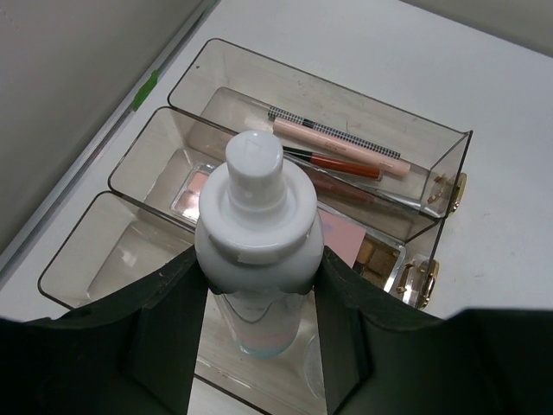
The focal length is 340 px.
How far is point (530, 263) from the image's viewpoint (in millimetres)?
284

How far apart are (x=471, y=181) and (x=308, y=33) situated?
0.231 meters

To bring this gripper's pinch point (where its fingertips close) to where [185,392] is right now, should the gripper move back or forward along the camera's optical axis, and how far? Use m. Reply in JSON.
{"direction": "back", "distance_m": 0.043}

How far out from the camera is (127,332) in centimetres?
6.5

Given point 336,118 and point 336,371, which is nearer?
point 336,371

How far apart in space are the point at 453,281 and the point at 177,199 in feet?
0.787

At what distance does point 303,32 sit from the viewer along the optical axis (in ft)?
1.217

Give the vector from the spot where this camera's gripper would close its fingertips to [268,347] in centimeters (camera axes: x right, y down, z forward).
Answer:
(0.3, 4.8, 1.3)

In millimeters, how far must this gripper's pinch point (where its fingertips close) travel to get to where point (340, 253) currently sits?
109

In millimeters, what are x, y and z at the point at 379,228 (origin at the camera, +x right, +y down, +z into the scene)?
(90, 14, 286)

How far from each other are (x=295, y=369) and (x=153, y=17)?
15.23 inches

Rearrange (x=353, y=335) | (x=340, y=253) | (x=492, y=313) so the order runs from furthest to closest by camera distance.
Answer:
1. (x=340, y=253)
2. (x=353, y=335)
3. (x=492, y=313)

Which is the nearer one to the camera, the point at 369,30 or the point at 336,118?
the point at 336,118

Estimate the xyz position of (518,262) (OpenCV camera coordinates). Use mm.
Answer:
(209, 42, 284)

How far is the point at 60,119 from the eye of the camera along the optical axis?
12.68 inches

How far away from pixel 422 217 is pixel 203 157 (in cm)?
19.3

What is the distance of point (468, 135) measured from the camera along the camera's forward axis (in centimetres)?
25.0

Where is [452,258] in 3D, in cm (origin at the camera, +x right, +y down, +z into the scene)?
(15.2, 3.9, 28.4)

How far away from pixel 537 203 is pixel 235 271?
32.8 cm

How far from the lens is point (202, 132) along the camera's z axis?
0.285 m

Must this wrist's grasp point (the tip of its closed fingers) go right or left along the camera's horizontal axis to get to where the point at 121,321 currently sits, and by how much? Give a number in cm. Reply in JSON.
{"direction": "left", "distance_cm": 2.4}

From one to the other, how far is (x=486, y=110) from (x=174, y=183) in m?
0.316

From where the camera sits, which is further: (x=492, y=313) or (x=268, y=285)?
(x=268, y=285)

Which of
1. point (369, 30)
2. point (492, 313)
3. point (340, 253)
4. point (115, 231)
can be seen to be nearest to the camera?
point (492, 313)

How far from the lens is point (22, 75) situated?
27.1 centimetres

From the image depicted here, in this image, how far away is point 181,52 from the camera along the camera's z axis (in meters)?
0.358

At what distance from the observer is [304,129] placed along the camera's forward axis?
31.0 cm
